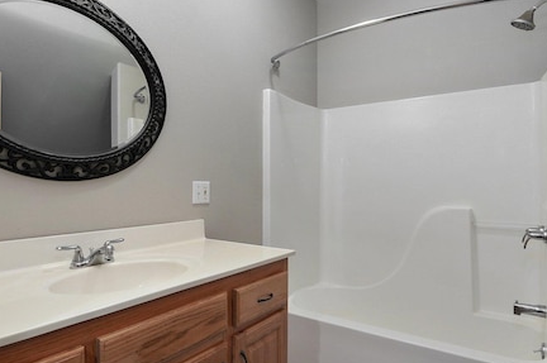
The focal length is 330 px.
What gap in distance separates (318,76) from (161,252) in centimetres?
207

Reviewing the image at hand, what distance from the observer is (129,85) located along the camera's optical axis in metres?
1.44

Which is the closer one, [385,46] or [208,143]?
[208,143]

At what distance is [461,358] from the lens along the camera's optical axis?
146 cm

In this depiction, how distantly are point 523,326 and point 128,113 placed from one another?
2.42 metres

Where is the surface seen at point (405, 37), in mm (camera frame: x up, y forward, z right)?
(1053, 2495, 969)

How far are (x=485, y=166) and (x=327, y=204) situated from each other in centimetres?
110

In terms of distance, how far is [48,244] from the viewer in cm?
115

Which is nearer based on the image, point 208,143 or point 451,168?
point 208,143

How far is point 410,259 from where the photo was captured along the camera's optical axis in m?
2.33

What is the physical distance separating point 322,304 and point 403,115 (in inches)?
58.2

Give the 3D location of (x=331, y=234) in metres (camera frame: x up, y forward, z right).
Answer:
(-0.43, 2.67, 0.46)

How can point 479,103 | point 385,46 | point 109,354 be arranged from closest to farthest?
point 109,354 < point 479,103 < point 385,46

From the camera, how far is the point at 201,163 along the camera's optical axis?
5.74ft

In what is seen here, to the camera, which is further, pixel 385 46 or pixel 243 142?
pixel 385 46

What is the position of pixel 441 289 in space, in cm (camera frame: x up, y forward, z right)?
(-72, 220, 112)

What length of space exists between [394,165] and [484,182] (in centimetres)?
57

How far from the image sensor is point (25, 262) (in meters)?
1.09

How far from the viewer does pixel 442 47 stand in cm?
237

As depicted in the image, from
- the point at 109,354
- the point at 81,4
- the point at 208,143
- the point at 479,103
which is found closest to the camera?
the point at 109,354

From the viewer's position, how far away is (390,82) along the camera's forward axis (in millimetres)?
2558

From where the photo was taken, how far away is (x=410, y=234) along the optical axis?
235 centimetres

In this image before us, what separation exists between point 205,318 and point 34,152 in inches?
31.9
